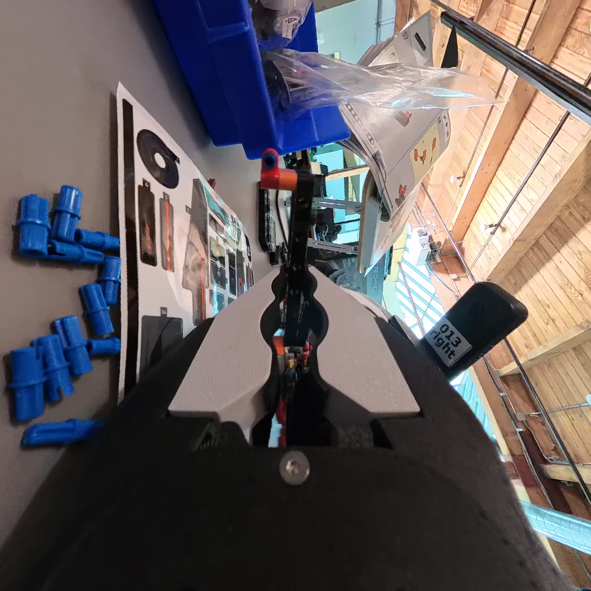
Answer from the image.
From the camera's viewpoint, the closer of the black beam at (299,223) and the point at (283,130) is the black beam at (299,223).
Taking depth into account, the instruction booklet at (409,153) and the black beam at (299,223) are 39.8 cm apart.
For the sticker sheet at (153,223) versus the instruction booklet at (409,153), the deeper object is the instruction booklet.
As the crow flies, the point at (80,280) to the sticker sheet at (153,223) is 4.0 cm.
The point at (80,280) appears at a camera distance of 7.4 cm.
